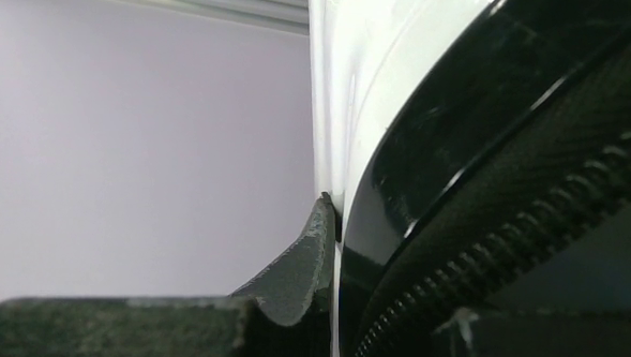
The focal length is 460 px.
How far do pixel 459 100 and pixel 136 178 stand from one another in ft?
1.499

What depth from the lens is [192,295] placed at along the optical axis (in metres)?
0.427

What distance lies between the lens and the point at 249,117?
20.68 inches

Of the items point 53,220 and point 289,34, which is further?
point 289,34

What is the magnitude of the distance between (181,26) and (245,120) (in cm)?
15.4

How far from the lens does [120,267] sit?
43.6cm

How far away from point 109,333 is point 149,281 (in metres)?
0.426

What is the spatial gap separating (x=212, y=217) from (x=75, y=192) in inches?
5.15

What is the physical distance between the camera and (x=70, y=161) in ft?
1.577

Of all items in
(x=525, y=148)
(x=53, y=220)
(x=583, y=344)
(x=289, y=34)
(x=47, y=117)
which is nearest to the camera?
(x=583, y=344)

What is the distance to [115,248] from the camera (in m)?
0.445

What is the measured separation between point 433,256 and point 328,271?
2.5cm

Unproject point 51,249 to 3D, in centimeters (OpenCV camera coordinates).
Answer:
(-23.3, 6.2, 43.9)

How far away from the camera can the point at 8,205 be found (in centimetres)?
45.4

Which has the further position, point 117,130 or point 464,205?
point 117,130

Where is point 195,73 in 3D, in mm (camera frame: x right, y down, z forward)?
(-137, -122, 544)

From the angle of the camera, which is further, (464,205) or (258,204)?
(258,204)

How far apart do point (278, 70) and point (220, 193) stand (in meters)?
0.174

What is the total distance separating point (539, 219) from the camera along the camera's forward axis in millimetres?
62

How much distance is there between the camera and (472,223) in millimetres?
66

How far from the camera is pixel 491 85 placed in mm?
63

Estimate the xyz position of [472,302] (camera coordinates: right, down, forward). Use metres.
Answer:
(0.023, 0.018, 0.067)

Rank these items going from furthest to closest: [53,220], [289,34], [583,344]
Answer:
[289,34] → [53,220] → [583,344]
